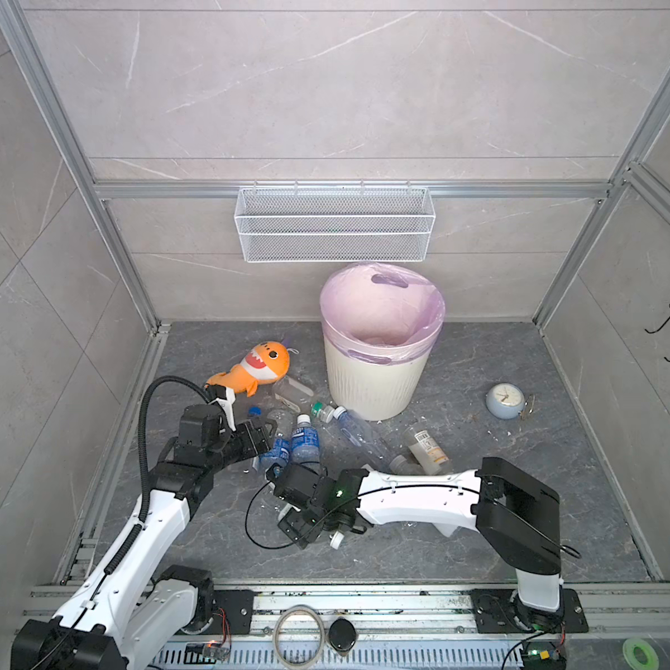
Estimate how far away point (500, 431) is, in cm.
99.9
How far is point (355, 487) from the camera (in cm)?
60.5
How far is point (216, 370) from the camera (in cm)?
111.1
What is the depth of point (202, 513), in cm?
87.3
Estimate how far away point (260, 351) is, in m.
1.039
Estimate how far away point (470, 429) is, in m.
1.003
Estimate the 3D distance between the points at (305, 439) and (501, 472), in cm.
49.8
